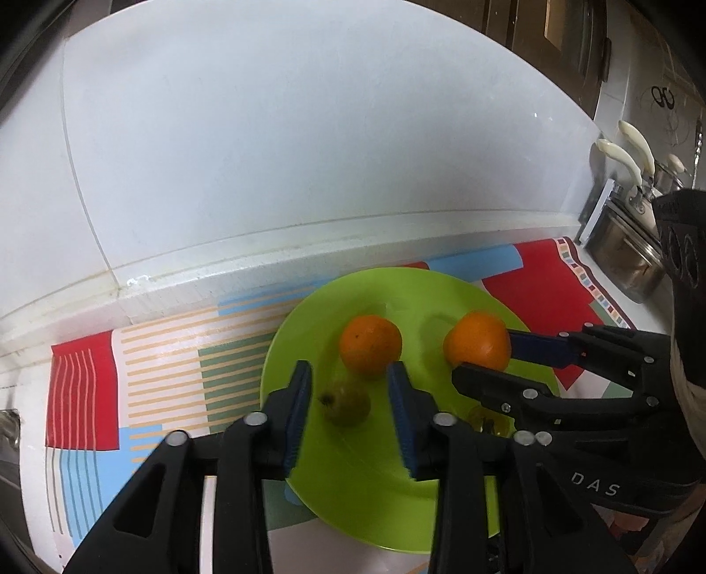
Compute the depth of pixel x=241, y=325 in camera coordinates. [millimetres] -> It's about 191 millimetres away.
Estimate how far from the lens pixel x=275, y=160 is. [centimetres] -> It's about 15.6 centimetres away.
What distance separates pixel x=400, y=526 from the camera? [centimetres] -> I'd estimate 10.2 centimetres.
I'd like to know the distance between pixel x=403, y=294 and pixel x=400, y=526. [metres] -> Approximately 0.172 metres.
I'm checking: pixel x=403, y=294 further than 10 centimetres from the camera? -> yes
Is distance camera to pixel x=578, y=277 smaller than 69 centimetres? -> yes
